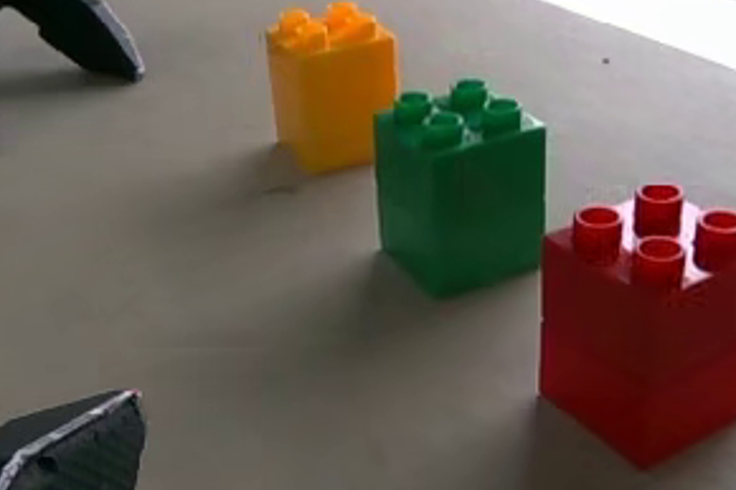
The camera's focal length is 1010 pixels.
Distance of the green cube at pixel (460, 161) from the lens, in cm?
22.4 cm
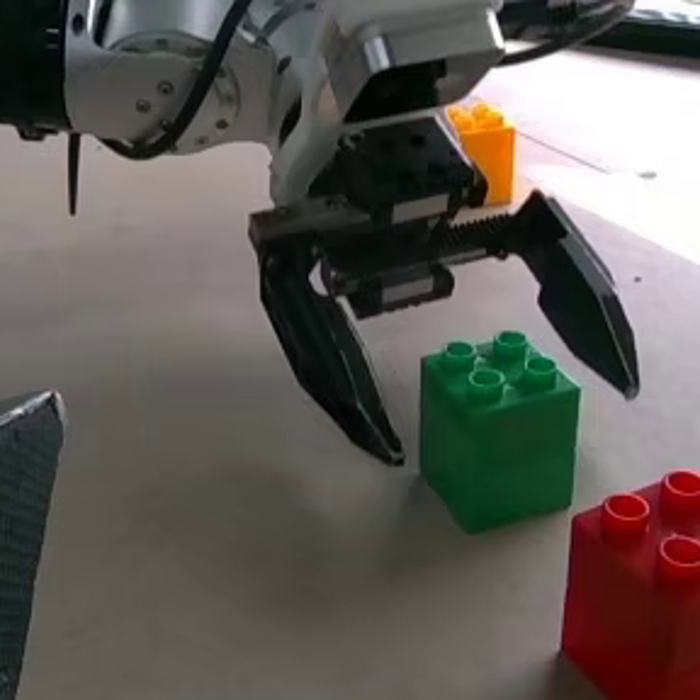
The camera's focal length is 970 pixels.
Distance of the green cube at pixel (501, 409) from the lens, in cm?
23.6 cm
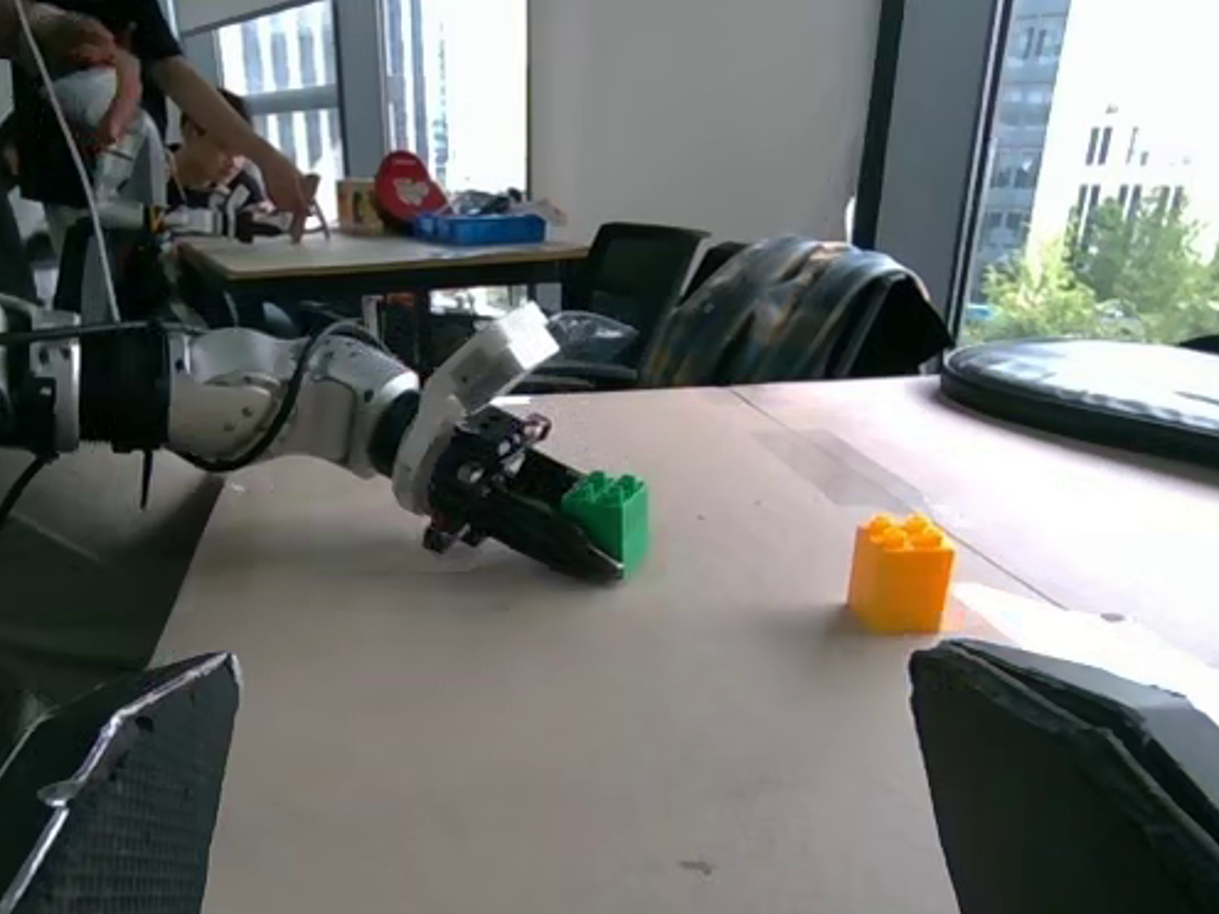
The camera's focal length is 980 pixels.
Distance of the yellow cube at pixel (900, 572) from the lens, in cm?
38.8 cm
